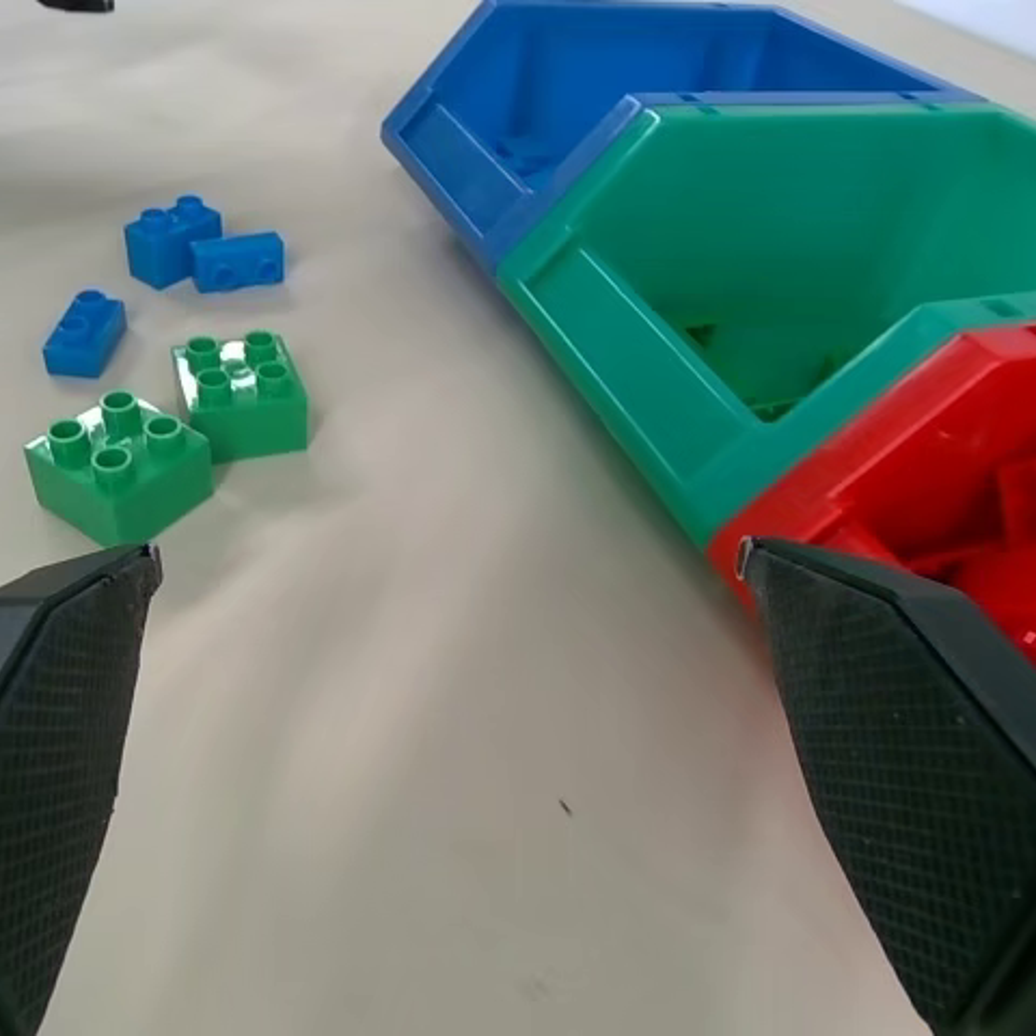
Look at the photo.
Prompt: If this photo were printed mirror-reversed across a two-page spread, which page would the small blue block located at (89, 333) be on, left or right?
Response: Right.

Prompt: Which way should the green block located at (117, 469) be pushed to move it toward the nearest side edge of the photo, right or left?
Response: Left.

